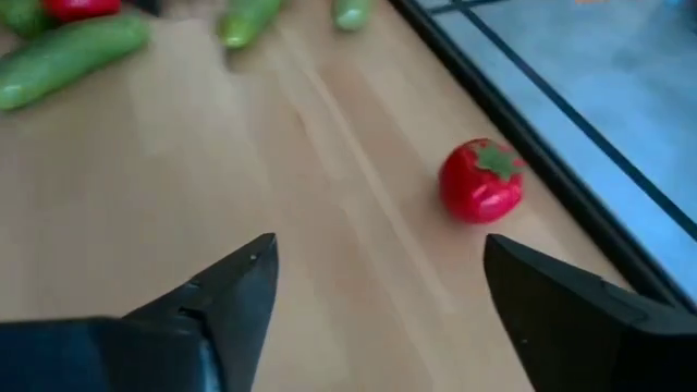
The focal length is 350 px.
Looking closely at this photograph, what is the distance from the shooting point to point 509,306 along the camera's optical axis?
0.09m

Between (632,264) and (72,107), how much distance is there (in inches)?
20.69

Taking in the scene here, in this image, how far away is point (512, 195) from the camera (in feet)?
0.88

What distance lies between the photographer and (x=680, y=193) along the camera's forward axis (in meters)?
1.44

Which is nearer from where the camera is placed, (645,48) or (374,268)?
(374,268)

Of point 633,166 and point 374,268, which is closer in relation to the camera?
point 374,268

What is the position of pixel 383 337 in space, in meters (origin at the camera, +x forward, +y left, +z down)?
(0.256, -0.026, 0.102)

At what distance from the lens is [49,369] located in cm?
3.6

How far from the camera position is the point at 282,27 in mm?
432

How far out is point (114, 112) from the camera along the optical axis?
341mm

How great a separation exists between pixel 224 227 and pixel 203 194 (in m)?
0.04

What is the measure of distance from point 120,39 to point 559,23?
2.41 meters

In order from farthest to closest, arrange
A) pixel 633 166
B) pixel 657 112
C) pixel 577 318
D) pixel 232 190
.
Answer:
pixel 657 112 > pixel 633 166 > pixel 232 190 > pixel 577 318

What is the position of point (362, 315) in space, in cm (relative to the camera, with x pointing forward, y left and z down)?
(26.3, -1.1, 8.9)

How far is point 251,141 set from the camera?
13.28 inches

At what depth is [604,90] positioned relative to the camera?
1765mm

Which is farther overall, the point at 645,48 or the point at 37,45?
the point at 645,48

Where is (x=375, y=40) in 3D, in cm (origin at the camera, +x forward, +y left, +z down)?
(43.3, -3.4, -19.0)

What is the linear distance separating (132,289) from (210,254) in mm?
59

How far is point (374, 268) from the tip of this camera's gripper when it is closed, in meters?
0.18

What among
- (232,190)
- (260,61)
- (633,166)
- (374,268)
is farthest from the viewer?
(633,166)

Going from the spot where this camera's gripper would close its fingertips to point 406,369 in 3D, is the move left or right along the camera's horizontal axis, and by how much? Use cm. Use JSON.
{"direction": "right", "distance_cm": 3.1}

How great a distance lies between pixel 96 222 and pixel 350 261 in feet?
0.68

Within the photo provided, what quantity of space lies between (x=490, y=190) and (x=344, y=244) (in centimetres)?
12.1

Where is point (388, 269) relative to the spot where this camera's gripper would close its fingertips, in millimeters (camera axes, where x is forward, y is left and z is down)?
(174, -22, 40)

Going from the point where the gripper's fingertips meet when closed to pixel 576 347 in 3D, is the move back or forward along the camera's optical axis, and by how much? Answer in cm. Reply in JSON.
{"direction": "back", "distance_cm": 3.9}

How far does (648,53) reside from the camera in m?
1.97
